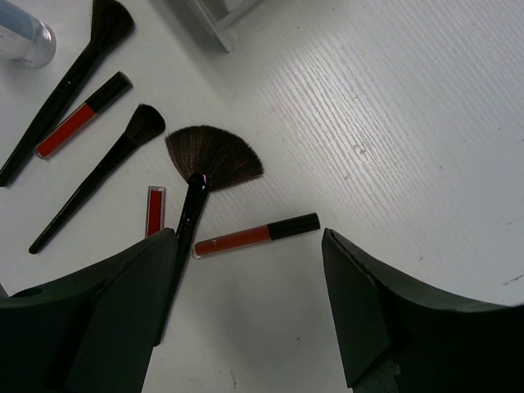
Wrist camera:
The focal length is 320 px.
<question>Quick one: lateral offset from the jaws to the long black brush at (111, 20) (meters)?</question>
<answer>left by 0.116 m</answer>
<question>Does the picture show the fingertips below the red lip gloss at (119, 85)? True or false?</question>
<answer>true</answer>
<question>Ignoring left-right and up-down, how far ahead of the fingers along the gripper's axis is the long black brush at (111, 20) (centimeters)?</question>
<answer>19.2 cm</answer>
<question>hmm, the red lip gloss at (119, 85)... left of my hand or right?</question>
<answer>left</answer>
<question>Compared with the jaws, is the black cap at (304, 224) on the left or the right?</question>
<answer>right</answer>
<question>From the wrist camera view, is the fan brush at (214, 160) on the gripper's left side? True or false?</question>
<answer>true</answer>
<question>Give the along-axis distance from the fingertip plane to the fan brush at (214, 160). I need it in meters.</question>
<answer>0.102 m</answer>
